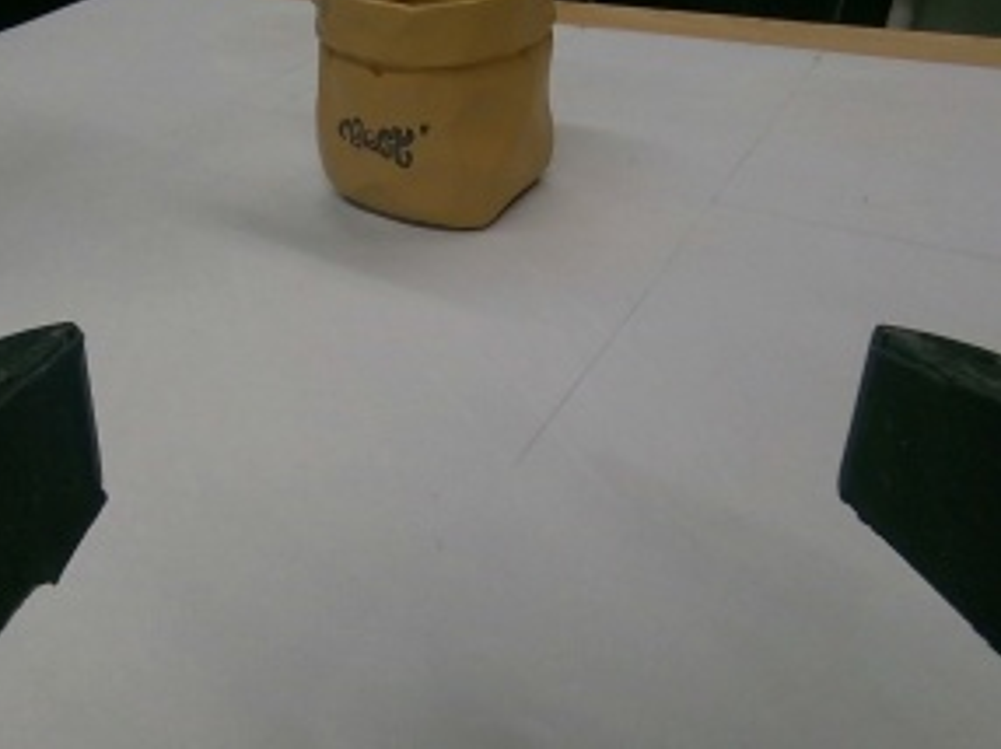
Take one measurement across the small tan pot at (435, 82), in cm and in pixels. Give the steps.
Real size ~ 7.4 cm
Edges: (320, 70), (547, 70)
Apparent size = 547 - 320 = 227 px
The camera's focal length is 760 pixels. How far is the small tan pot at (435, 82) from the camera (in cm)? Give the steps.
Depth = focal length * real size / apparent size = 760 * 7.4 / 227 = 24.8 cm
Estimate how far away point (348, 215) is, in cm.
28.0
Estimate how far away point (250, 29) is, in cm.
47.3
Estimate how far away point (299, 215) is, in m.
0.284
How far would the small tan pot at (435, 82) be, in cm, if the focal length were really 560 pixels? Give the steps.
Depth = focal length * real size / apparent size = 560 * 7.4 / 227 = 18.3 cm
